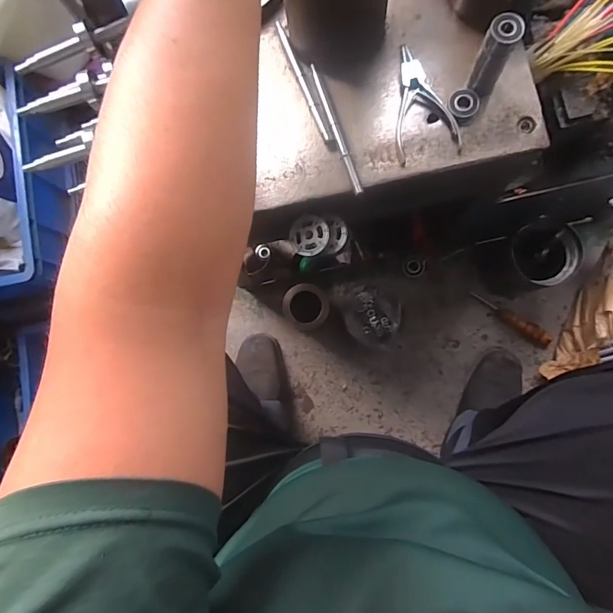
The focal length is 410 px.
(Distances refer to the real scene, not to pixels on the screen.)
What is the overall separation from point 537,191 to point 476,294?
27.5 cm

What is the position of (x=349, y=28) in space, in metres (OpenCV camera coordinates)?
(0.047, -0.299, 0.442)

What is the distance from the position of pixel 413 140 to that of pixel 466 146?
0.060m

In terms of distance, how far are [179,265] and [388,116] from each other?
0.380 meters

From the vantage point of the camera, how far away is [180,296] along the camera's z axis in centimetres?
20.3

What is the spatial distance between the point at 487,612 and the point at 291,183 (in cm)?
43.1

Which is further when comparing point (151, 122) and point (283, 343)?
point (283, 343)

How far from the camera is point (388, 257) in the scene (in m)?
0.882

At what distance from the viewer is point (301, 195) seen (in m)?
0.482

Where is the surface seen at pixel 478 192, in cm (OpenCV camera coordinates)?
(34.1, -22.6, 81.4)

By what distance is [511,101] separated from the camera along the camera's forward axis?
0.467 meters

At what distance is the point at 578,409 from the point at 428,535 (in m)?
0.243

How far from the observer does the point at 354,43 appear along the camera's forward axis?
0.465 m

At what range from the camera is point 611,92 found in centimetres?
53.7

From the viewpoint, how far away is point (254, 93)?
26.1 cm

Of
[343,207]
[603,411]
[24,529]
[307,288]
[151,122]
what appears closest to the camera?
[24,529]

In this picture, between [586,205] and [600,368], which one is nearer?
[600,368]

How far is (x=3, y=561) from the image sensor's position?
0.536 ft

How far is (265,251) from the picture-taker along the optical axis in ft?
3.030

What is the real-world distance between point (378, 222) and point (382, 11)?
0.443 meters

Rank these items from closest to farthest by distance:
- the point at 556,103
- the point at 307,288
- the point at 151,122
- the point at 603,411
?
the point at 151,122
the point at 603,411
the point at 556,103
the point at 307,288

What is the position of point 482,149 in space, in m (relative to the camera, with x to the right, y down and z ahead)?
(0.200, -0.178, 0.465)
